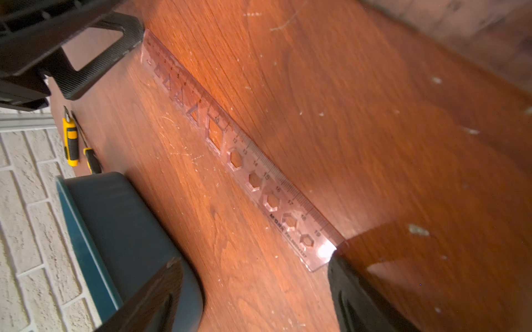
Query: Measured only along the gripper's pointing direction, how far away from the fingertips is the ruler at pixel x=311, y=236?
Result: 0.011 m
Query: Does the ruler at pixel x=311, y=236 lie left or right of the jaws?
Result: right
